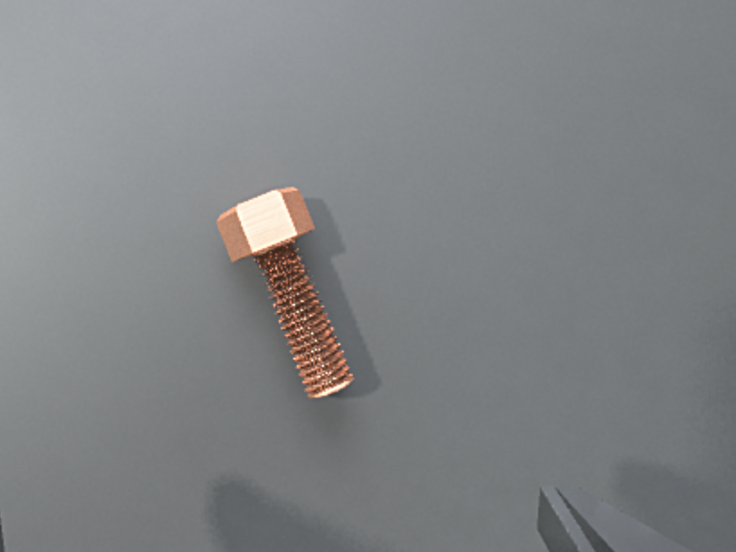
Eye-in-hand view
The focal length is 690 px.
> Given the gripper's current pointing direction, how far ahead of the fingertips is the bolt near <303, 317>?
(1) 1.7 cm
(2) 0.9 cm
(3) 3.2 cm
(3)
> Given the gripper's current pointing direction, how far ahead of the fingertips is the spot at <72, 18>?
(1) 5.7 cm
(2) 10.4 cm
(1)
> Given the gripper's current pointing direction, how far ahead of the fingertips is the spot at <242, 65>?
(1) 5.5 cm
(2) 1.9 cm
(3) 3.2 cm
(1)
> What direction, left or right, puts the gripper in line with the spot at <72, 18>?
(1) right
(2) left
(2)
